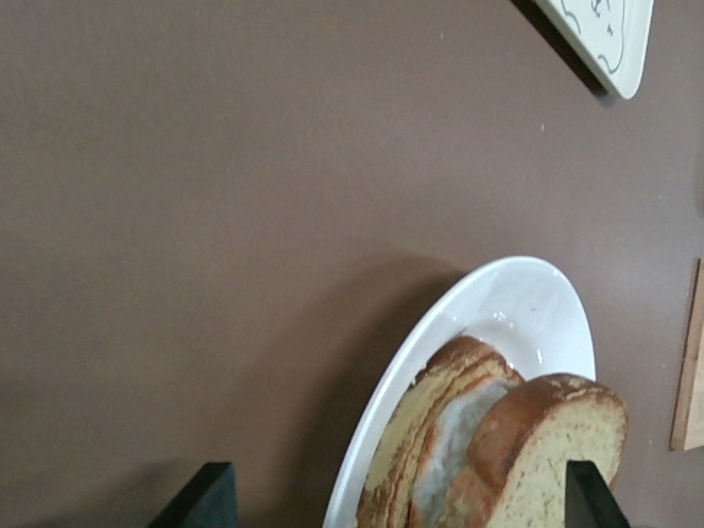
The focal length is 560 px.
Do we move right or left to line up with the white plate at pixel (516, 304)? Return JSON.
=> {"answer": "right"}
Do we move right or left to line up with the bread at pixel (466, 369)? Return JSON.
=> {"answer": "right"}
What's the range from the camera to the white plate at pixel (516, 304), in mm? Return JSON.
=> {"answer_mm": 274}
